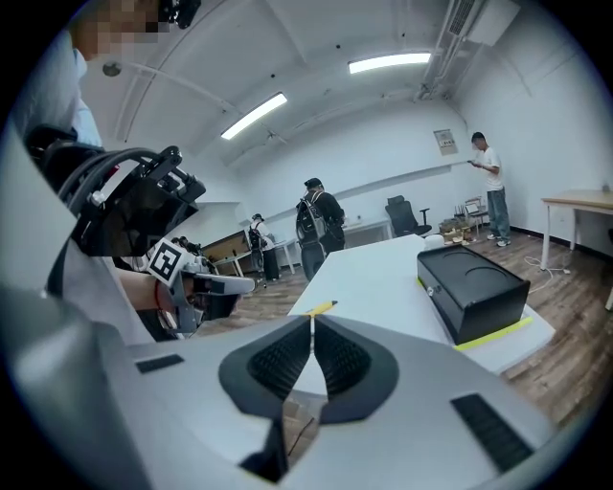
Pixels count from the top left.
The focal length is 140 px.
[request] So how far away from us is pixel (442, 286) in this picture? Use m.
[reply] 0.212 m
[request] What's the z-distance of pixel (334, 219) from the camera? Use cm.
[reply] 151.7 cm
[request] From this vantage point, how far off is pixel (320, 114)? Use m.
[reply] 2.315 m
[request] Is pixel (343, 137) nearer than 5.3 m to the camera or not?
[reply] yes
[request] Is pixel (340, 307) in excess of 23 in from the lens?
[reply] no
